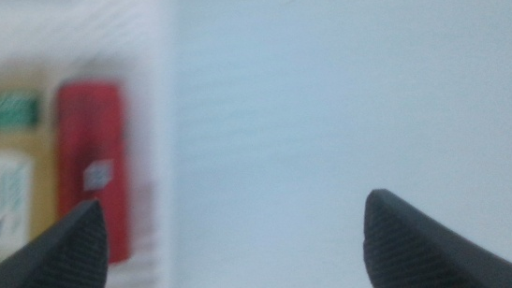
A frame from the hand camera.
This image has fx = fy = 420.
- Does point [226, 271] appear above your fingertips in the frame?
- no
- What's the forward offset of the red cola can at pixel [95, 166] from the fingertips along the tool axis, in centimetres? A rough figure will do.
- 18 cm
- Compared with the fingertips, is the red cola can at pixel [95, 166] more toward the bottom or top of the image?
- top
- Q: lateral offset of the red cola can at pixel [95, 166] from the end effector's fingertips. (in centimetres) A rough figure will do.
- 10 cm to the left
